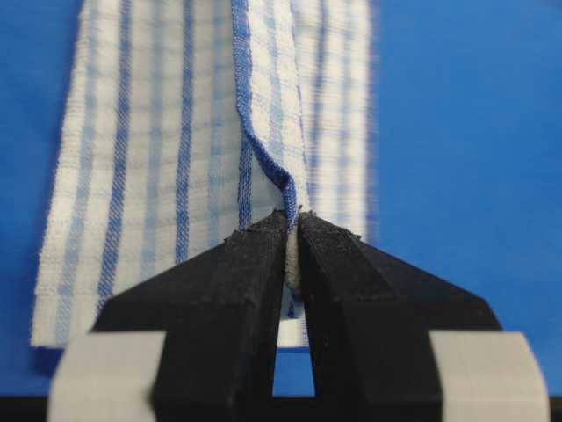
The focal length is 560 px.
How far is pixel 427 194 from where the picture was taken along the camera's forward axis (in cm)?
26.9

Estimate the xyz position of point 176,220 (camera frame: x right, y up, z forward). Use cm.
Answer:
(-3.9, -0.5, 22.8)

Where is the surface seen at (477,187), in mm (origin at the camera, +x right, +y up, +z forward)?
(103, 10, 278)

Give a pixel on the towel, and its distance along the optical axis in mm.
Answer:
(176, 158), 236 mm

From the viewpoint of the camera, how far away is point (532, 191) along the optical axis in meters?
0.286

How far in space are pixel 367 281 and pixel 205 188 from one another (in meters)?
0.149

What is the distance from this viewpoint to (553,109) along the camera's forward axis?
1.000 feet

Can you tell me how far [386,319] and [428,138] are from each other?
0.718 feet

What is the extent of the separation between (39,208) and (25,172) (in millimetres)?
16

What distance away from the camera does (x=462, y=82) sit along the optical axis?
29.4cm

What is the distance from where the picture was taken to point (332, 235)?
0.415 ft

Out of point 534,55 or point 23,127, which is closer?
point 23,127

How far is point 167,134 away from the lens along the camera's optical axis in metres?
0.240

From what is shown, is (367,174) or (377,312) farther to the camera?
(367,174)

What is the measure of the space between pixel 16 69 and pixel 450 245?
0.209 m

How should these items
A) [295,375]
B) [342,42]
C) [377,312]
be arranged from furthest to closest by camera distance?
[342,42]
[295,375]
[377,312]

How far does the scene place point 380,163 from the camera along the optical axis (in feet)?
0.876

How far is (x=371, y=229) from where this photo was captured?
0.256 meters
